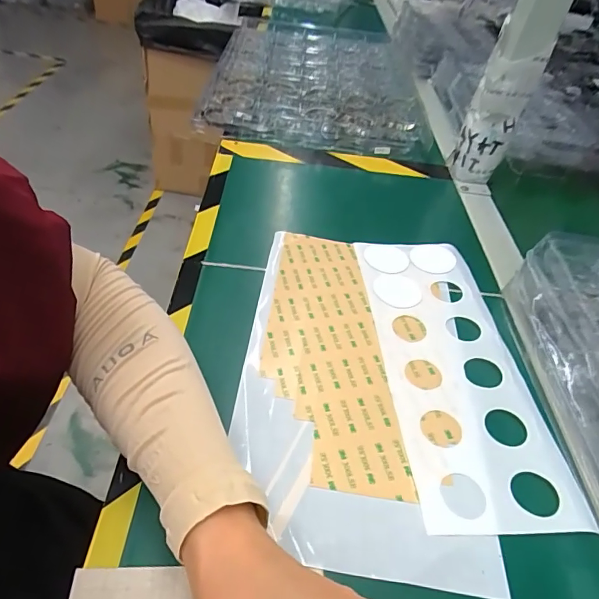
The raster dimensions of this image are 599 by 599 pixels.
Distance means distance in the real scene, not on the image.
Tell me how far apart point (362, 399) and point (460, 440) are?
0.071 m

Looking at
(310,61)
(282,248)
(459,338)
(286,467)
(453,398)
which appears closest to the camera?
(286,467)

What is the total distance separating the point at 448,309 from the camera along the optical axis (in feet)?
1.327

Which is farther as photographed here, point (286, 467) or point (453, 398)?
point (453, 398)

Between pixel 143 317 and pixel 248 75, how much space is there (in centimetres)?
57.6

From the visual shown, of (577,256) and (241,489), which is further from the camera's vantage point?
(577,256)

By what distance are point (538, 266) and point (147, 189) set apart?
1772 millimetres

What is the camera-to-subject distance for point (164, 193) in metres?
1.839

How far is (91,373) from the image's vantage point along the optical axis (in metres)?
0.255

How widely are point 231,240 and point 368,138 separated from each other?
0.293 m

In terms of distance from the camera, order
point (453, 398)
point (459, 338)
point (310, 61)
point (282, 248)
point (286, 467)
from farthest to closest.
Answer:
1. point (310, 61)
2. point (282, 248)
3. point (459, 338)
4. point (453, 398)
5. point (286, 467)

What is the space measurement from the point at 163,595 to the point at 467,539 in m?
0.173

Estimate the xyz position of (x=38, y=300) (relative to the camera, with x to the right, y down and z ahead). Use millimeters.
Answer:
(-133, 1, 218)

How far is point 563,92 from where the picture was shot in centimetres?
77.1

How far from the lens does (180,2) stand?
67.27 inches

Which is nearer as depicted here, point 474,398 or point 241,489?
point 241,489

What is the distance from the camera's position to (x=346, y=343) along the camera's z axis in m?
0.357

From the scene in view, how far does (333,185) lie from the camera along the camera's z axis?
1.938ft

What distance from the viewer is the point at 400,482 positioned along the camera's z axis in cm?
27.9

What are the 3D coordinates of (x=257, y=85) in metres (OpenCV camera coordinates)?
(-0.065, -0.323, 0.681)

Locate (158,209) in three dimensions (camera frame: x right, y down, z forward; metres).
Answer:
(-0.578, -0.368, 1.799)

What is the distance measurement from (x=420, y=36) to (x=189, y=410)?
0.943 m

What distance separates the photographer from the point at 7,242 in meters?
0.199
